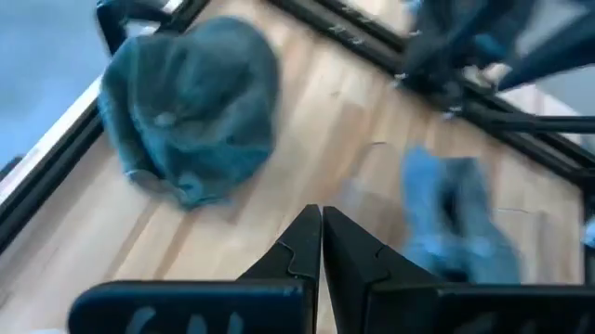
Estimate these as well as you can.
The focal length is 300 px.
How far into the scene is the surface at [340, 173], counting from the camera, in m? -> 0.412 meters
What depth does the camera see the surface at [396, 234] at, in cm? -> 40.9 centimeters
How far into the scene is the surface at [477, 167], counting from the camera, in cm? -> 28.7 centimeters
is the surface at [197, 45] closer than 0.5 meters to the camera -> Yes
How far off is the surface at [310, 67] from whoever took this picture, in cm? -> 45.2 centimeters
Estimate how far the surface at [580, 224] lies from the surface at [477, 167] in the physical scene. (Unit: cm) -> 41.8 centimeters
